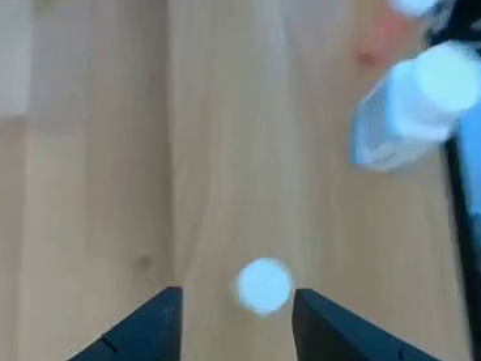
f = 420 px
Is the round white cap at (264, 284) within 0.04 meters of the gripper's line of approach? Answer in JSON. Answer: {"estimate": false}
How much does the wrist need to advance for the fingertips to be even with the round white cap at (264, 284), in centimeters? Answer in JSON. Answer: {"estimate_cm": 10.8}
